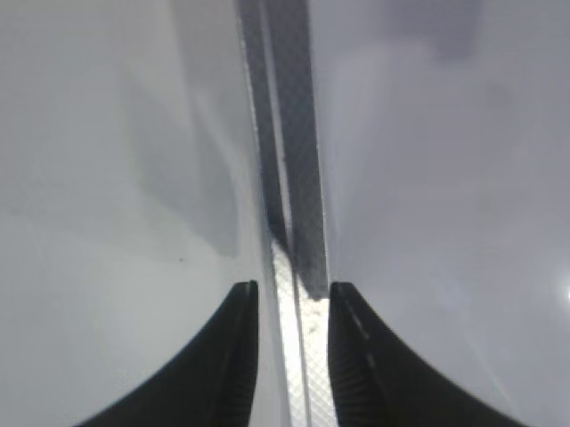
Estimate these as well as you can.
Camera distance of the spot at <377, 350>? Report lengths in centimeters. roughly 8.3 cm
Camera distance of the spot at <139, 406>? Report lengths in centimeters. roughly 6.5 cm
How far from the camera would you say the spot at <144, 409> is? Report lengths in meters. roughly 0.064 m
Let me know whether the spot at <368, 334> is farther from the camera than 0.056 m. yep
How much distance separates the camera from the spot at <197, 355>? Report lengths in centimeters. roughly 8.0 cm
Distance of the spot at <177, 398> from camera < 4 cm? nope
